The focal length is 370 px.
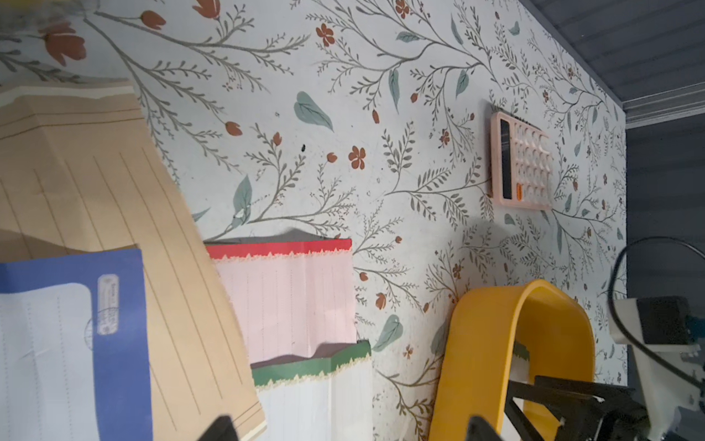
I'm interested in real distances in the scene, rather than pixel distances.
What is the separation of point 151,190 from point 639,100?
856mm

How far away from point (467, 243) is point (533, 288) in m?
0.074

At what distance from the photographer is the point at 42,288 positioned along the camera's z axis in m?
0.140

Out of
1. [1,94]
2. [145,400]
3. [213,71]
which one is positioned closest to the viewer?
[1,94]

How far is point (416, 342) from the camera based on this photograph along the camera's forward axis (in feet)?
0.980

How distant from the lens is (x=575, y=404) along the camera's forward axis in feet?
0.895

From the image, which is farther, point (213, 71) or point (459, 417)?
point (459, 417)

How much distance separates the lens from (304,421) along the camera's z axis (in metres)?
0.223

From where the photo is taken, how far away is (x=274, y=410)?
213 mm

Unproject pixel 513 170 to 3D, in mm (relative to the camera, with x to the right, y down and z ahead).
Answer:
(163, -47, 379)

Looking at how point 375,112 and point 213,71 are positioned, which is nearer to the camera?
point 213,71

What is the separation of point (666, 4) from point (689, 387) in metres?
0.469

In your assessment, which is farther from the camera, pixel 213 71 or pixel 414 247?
pixel 414 247

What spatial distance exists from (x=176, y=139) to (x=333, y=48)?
0.415ft

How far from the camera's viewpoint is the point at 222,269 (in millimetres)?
200

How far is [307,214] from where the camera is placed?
0.786 feet

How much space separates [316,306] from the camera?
23.5 centimetres

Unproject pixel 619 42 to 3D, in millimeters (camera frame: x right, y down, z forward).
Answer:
(402, -251, 568)

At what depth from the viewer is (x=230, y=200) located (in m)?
0.208

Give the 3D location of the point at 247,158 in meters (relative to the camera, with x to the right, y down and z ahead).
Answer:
(-0.061, -0.033, 0.215)

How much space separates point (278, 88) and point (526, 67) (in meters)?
0.337

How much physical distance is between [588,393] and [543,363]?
0.198 feet

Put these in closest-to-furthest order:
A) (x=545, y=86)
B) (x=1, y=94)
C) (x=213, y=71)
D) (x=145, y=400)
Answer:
1. (x=1, y=94)
2. (x=145, y=400)
3. (x=213, y=71)
4. (x=545, y=86)
